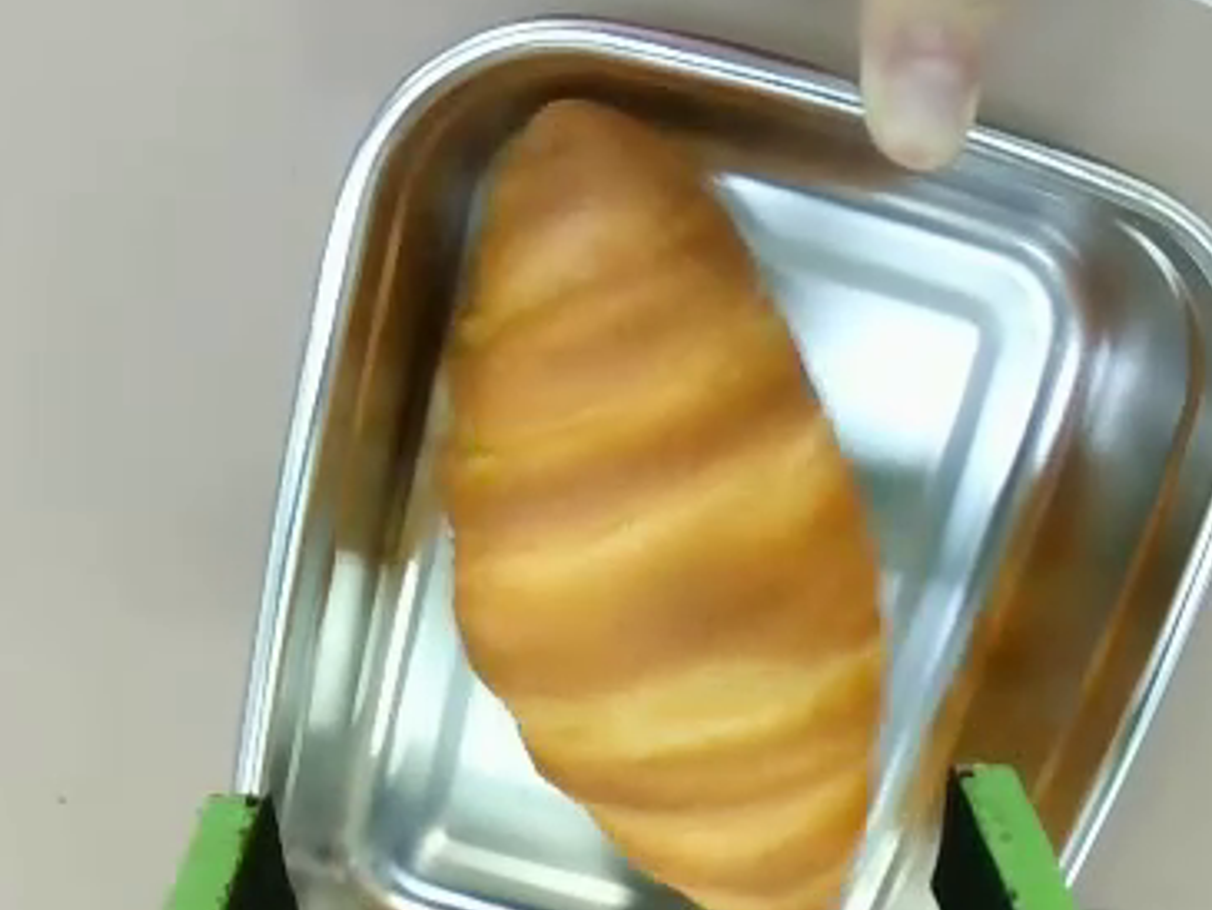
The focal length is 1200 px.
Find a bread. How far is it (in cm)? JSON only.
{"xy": [652, 556], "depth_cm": 16.6}
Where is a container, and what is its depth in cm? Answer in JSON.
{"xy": [1130, 626], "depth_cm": 16.4}
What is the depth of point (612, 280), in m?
0.165
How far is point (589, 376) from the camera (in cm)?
16.6
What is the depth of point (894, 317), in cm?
19.5
